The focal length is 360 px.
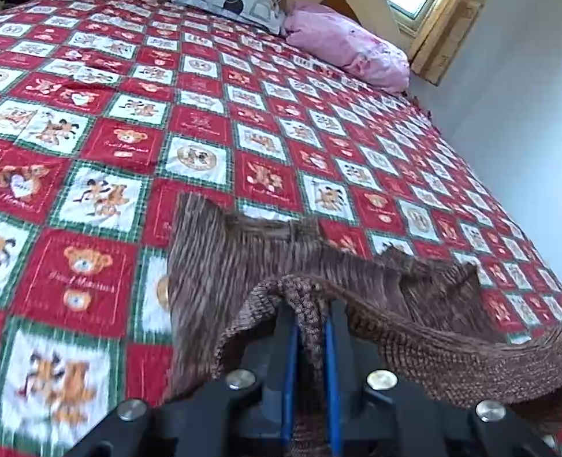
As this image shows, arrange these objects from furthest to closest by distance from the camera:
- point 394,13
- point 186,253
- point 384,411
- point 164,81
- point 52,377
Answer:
1. point 394,13
2. point 164,81
3. point 186,253
4. point 52,377
5. point 384,411

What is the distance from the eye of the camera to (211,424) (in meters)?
0.06

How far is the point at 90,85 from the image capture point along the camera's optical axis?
0.44m

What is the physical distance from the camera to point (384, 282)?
0.38 m

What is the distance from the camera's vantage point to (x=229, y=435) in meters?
0.06

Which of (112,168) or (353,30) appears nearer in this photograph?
(112,168)

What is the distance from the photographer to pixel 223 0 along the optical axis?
1161 mm

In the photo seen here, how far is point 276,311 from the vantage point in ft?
0.38

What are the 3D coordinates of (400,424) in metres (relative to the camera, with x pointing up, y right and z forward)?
(-0.040, 0.023, 0.060)

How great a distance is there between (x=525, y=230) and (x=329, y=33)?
144.5 centimetres

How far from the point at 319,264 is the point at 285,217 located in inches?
3.34

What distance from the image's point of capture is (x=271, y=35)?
1.26 metres

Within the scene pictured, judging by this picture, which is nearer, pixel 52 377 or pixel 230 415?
pixel 230 415

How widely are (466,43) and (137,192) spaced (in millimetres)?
2169

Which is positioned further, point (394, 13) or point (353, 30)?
point (394, 13)

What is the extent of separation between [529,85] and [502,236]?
1.59 m

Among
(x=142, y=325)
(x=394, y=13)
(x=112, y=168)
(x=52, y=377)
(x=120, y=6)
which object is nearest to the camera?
(x=52, y=377)

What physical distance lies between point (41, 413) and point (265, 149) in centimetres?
43.7

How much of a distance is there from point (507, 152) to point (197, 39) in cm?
185.8

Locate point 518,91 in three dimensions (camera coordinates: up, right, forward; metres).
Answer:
(0.861, 1.472, 1.718)

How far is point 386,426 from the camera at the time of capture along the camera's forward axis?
6.5cm

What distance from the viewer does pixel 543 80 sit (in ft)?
5.10

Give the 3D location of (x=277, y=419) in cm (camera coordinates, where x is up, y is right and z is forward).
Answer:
(-4.2, -0.1, 6.9)
